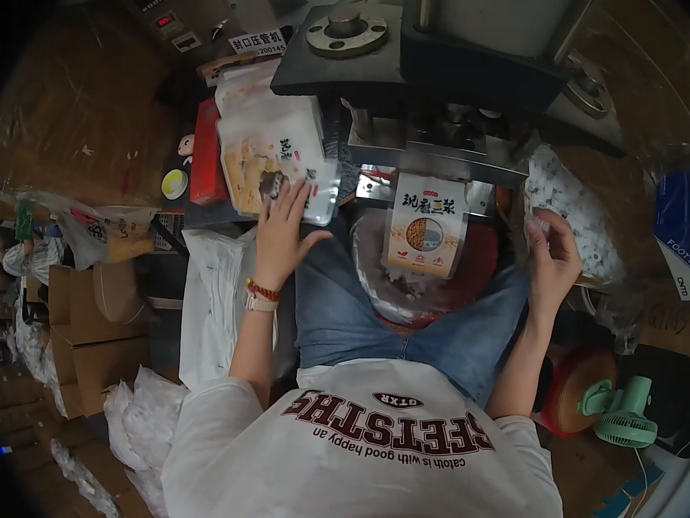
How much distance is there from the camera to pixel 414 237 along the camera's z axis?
350 millimetres

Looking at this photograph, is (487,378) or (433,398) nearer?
(433,398)

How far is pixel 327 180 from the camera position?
1.338ft

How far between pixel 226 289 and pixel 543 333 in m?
0.534

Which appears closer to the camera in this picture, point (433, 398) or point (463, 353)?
point (433, 398)

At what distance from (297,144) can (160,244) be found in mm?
1001

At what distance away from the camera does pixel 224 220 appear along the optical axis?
0.431 meters

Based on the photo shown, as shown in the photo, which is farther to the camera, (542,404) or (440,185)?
(542,404)

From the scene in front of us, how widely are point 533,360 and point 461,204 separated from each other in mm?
234

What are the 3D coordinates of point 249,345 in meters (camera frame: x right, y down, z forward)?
(-0.147, 0.128, 0.370)

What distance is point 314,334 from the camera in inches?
20.17

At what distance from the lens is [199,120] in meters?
0.405

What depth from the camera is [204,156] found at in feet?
1.298

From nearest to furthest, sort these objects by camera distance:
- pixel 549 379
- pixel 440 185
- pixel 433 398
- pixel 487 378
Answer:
pixel 433 398, pixel 440 185, pixel 487 378, pixel 549 379

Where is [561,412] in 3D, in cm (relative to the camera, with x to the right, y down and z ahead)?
(63.1, 45.5, 48.6)

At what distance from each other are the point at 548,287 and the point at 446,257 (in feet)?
0.502

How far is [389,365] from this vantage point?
1.166 feet

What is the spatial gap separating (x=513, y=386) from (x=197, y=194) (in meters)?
0.571

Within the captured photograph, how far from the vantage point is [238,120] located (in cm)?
38.3

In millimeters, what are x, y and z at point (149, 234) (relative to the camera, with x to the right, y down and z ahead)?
(-484, -64, 521)

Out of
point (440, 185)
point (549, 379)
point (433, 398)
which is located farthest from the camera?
point (549, 379)

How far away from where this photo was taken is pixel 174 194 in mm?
447

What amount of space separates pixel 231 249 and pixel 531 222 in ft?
1.721
